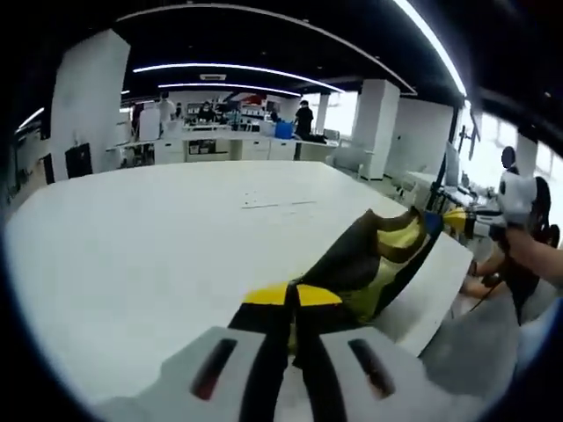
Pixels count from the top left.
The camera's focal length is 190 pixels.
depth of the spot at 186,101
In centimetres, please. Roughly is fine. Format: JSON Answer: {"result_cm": 483}
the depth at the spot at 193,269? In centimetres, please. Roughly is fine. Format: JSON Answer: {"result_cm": 32}
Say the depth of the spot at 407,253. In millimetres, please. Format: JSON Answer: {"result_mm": 204}
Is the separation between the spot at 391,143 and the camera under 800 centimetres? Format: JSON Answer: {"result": true}
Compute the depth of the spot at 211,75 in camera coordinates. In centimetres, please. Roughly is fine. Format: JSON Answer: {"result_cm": 427}
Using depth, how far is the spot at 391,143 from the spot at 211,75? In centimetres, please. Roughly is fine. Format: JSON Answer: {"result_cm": 573}
